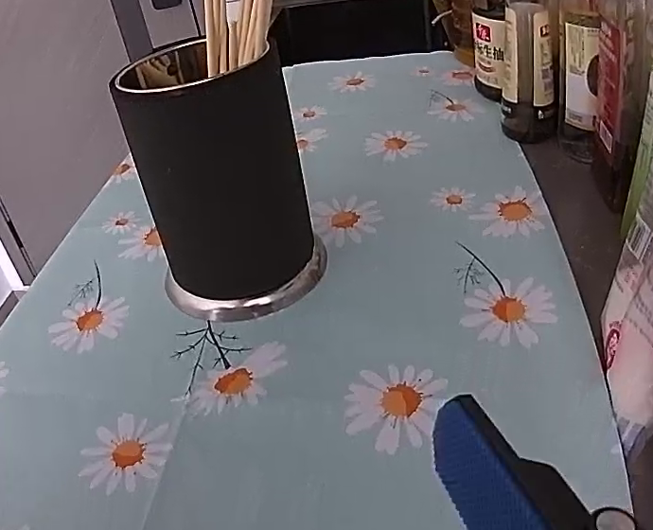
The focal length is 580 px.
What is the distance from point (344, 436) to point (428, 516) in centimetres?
6.6

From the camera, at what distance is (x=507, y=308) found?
361 mm

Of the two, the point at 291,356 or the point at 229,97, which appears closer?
the point at 229,97

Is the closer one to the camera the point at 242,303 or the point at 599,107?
the point at 242,303

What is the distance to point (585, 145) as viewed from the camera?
471 millimetres

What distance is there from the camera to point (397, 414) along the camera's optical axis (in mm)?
308

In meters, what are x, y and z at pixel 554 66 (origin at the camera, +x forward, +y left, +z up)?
(0.484, -0.216, 0.174)

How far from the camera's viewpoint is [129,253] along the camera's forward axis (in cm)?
46.5

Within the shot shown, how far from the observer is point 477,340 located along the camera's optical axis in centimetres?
34.3

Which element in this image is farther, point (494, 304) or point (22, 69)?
point (22, 69)

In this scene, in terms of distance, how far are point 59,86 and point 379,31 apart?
85.0 centimetres

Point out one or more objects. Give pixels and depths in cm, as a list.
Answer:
- holder [218,185]: 33.5 cm

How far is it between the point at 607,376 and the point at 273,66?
10.33 inches

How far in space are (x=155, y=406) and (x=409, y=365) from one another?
0.496 feet

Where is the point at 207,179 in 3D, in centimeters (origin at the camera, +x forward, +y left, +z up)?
(33.1, 6.8, 5.0)

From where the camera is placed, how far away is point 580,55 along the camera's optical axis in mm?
429

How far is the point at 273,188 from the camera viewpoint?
1.166 feet

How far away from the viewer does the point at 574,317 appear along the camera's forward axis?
341mm
